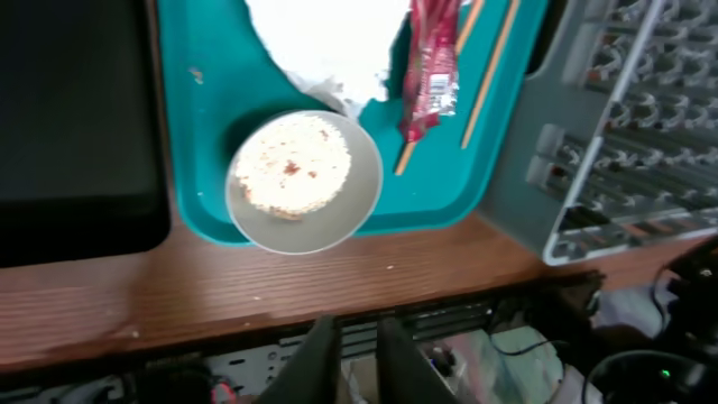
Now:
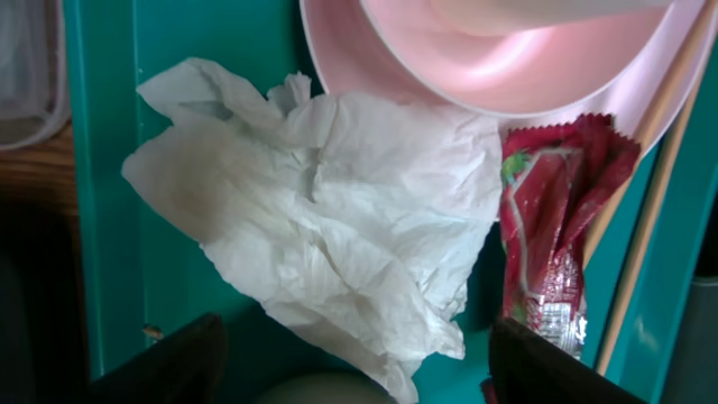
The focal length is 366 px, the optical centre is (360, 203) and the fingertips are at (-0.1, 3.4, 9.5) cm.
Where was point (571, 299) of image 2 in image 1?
[449, 70]
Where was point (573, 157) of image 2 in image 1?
out of view
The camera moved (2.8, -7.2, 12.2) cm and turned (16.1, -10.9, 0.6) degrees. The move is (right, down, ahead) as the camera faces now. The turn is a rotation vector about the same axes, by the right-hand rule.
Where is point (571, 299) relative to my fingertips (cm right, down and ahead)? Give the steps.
Match in image 1: (449, 70)
Lens distortion: small
Without the rotation = (449, 70) rotated by (-16.1, 10.9, -0.6) degrees = (519, 172)
Shift in y = 172 − 299 = -127 px
Pixels from centre = 172 − 203 = -31 px
Depth = (focal length × move down − pixels from centre × move ahead) / shift = (366 × (-7.2) − (-31) × 12.2) / (-127) = (-2635.2 − (-378.2)) / (-127) = -2257 / (-127) = 17.8 cm
Right of the camera = (x − centre x) × depth / focal length = (571 − 360) × 17.8 / 366 = 10.3 cm
Down from the camera = (y − centre y) × depth / focal length = (299 − 203) × 17.8 / 366 = 4.7 cm
Offset = (right, down, depth) − fingertips = (10.3, 4.7, 17.8) − (-0.1, 3.4, 9.5) = (10.4, 1.3, 8.3) cm
Between the fingers? no
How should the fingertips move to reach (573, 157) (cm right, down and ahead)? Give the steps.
Match in image 1: out of view, so can't triangulate
Depth ≈ 14.0 cm
Right of the camera ≈ 8.3 cm
Down from the camera ≈ -1.8 cm
Offset = (right, down, depth) − fingertips = (8.3, -1.8, 14.0) − (-0.1, 3.4, 9.5) = (8.4, -5.2, 4.5) cm
Between the fingers? no
